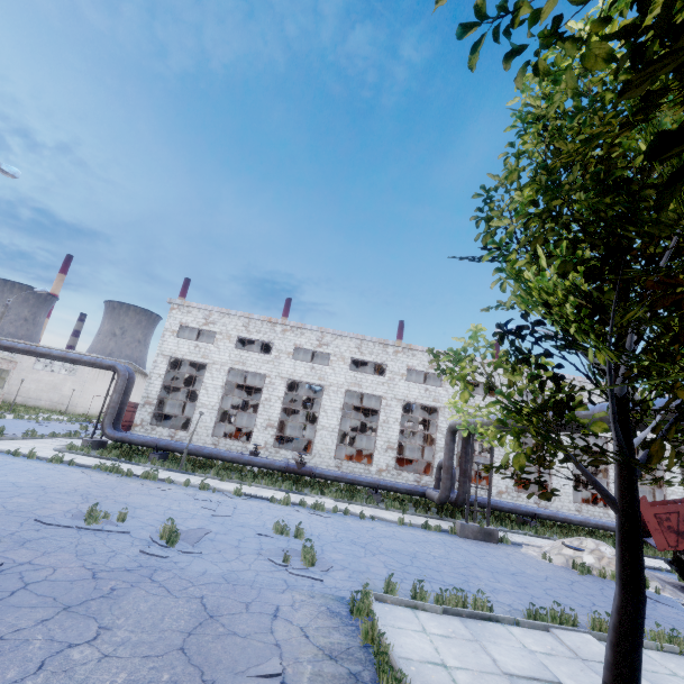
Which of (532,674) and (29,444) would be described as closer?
(532,674)

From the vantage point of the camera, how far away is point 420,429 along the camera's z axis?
71675mm

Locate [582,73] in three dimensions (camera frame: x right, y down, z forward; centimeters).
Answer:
(251, -280, 376)

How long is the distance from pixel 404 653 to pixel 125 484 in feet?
41.5

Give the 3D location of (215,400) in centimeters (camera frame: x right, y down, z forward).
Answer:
(-938, 434, 2651)

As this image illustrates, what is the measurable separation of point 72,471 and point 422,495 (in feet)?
59.1

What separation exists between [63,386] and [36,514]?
46.1 meters

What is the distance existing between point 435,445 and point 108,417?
72.4ft

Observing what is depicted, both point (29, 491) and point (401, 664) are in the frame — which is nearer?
point (401, 664)

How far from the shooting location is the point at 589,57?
8.28 feet

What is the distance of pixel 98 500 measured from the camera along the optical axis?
37.4ft

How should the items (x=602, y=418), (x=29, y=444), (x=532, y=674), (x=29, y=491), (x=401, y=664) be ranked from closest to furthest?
(x=401, y=664), (x=532, y=674), (x=602, y=418), (x=29, y=491), (x=29, y=444)

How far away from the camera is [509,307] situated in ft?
16.7

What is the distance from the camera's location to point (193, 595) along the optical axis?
6.59 metres

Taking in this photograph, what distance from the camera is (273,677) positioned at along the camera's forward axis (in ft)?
15.9

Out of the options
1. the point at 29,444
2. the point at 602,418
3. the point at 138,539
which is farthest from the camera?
the point at 29,444

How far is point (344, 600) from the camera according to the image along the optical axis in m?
7.59

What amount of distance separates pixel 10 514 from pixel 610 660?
1211 cm

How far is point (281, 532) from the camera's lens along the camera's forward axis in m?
11.4

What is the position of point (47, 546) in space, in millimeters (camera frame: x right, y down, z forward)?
(-6146, 4275, 7473)

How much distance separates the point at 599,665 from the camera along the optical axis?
6.87 metres

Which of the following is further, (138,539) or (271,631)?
(138,539)

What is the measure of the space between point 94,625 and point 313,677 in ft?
10.7
